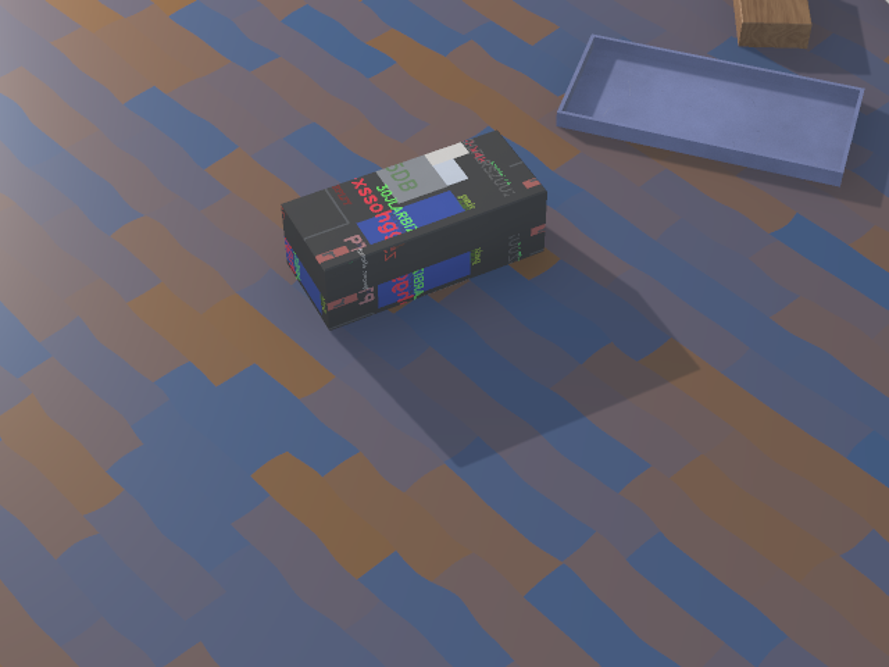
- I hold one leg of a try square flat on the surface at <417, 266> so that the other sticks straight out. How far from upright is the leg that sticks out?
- 90 deg
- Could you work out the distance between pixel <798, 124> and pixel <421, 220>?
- 9.8 in
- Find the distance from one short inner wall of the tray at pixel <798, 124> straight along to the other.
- 6.2 in
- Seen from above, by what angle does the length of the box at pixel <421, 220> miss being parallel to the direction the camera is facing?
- 63 deg
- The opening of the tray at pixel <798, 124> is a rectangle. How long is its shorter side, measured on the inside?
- 2.8 in
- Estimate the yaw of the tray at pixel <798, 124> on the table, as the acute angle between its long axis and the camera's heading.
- 71 deg
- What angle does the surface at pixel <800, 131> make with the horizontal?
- 0 deg
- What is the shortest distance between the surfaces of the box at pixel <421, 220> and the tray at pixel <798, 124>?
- 2.6 in
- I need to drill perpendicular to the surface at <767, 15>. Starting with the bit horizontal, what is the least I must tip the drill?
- 89 deg
